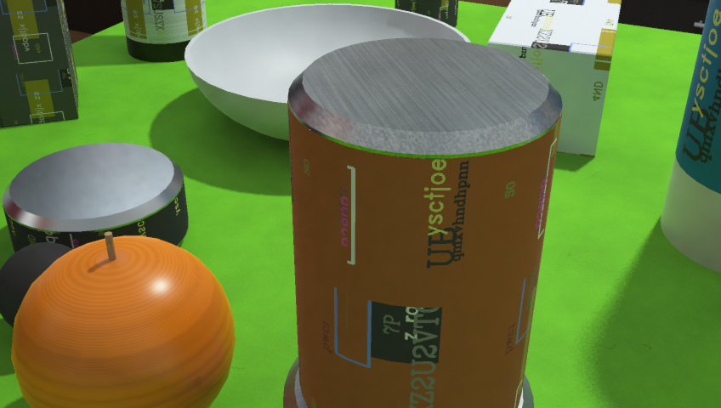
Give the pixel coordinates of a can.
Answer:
(97,196)

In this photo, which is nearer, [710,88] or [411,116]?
[411,116]

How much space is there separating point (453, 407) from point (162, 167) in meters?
0.23

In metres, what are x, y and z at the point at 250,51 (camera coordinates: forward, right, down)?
(0.578, -0.077, -0.107)

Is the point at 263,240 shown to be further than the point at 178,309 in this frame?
Yes

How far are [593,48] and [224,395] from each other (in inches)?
11.53

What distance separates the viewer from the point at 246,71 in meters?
0.57

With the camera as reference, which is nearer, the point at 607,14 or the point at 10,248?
the point at 10,248

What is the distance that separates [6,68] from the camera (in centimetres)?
51.0

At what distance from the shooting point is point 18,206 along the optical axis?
1.234 ft

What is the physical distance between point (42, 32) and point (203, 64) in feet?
0.32

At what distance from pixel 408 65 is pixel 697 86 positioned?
211 mm

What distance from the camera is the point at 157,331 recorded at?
264 millimetres

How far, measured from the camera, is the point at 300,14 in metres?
0.60

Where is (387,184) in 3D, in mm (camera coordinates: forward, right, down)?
(198, 6, -5)

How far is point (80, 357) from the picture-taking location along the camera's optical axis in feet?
0.85

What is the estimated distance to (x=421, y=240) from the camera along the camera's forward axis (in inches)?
8.03

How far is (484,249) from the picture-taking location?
20.9 cm
